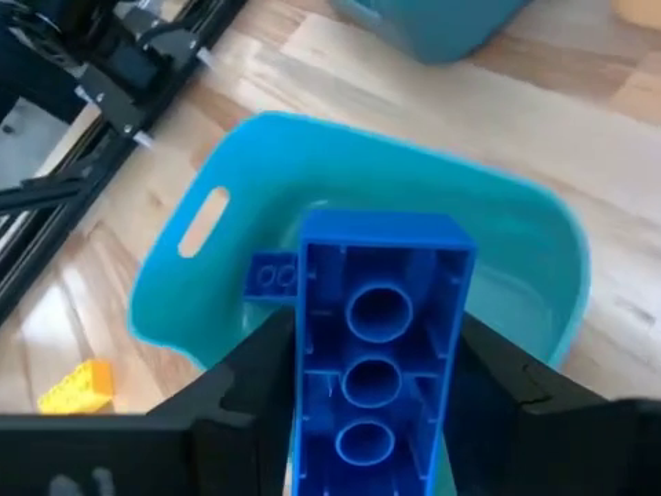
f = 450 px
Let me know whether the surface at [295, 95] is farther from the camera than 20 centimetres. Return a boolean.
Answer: True
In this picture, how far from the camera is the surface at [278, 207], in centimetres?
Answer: 28.5 centimetres from the camera.
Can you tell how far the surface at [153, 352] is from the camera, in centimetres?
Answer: The depth is 34.0 centimetres.
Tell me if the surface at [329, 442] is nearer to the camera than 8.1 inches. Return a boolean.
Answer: True
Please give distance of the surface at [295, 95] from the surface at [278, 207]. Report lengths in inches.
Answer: It's about 4.9 inches.
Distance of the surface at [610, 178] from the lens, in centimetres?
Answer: Approximately 22.1 centimetres.
